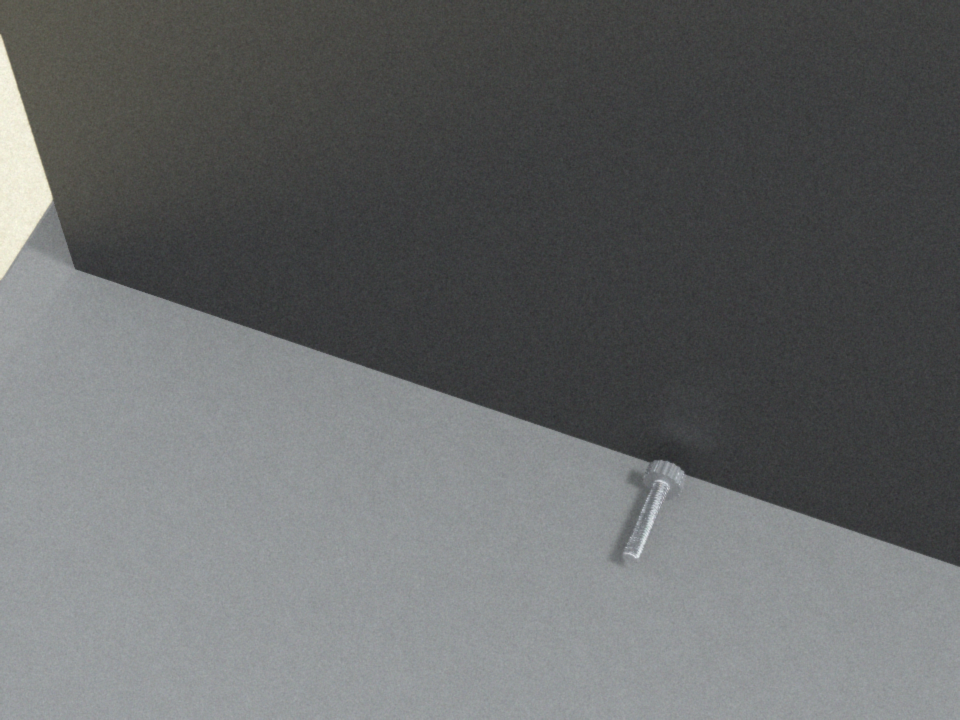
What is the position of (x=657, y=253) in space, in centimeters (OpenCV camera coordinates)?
(2.7, -1.6, 21.3)

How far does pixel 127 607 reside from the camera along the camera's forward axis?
0.774ft

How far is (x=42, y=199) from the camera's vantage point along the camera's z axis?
1.141 metres

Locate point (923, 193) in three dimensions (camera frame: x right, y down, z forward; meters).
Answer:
(0.058, -0.022, 0.185)

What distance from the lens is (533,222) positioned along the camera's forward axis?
21.9 centimetres

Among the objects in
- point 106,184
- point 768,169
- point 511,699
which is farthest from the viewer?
point 106,184

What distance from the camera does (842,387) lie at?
0.722ft

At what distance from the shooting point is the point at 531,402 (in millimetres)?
255

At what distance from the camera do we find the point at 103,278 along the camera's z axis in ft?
0.917

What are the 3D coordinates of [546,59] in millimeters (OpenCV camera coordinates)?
(9, -41, 193)

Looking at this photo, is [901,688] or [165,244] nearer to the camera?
[901,688]

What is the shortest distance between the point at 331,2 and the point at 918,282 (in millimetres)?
92

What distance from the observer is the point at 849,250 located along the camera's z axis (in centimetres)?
19.8

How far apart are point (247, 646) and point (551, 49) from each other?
0.109m

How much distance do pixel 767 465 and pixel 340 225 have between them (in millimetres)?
84

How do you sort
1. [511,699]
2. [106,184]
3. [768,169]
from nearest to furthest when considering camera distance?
[768,169] < [511,699] < [106,184]

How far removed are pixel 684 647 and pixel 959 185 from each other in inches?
3.59

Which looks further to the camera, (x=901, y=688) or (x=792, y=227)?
(x=901, y=688)

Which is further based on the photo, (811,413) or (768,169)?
(811,413)

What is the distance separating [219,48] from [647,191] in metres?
0.070

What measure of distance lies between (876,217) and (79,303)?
157 mm

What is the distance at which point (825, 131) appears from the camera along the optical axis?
7.24 inches

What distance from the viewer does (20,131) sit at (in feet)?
3.899
